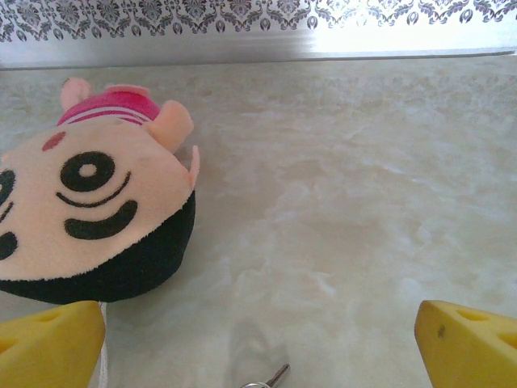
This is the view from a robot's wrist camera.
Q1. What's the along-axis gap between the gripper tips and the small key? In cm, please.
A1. 3.4 centimeters

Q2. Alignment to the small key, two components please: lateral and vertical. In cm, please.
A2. right 1.2 centimeters, down 7.3 centimeters

